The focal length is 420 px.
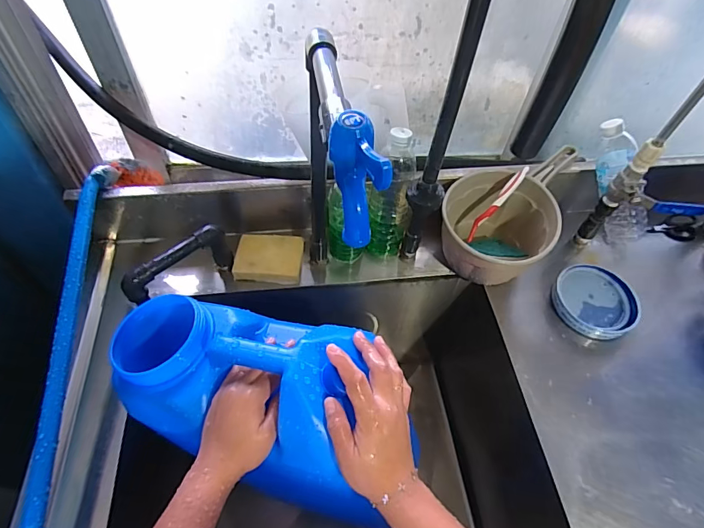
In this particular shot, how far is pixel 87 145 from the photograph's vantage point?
715mm

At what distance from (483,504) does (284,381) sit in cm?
60.1

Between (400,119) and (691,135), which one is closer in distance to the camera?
(400,119)

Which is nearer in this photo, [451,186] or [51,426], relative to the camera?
[51,426]

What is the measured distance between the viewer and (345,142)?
0.27 metres

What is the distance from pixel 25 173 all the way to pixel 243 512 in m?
0.68

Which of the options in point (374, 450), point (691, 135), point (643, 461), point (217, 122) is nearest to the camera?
point (374, 450)

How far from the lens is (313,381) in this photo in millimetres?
420

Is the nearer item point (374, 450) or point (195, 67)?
point (374, 450)

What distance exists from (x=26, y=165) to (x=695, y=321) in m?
1.05

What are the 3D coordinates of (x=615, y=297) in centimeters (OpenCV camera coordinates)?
(41.8, 5.2, 67.0)

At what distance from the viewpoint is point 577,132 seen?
0.76 metres

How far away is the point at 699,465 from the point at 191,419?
638 mm

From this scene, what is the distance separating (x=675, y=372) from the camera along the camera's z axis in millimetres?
616

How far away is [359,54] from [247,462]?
0.57m

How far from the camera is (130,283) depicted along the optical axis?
0.56m

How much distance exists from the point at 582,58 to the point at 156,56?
60.2 cm

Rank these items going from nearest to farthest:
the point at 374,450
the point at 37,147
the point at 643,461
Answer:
the point at 374,450 → the point at 643,461 → the point at 37,147

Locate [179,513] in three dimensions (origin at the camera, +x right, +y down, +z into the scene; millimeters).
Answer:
(-158, 229, 388)

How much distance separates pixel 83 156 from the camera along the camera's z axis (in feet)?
2.29

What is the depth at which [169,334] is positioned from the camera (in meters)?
0.58

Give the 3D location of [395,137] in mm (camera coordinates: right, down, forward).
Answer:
(60, -173, 576)

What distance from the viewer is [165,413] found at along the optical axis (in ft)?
1.60
